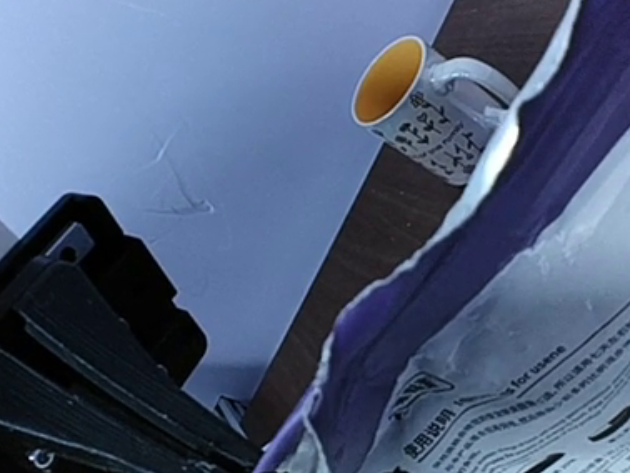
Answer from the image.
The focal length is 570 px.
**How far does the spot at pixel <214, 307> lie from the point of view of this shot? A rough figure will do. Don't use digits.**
twenty-six inches

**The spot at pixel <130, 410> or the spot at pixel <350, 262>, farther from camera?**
the spot at pixel <350, 262>

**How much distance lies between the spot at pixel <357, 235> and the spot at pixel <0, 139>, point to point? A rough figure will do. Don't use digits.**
sixteen inches

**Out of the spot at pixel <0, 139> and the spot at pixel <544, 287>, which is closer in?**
the spot at pixel <544, 287>

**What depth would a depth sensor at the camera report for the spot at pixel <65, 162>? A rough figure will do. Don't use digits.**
twenty-two inches

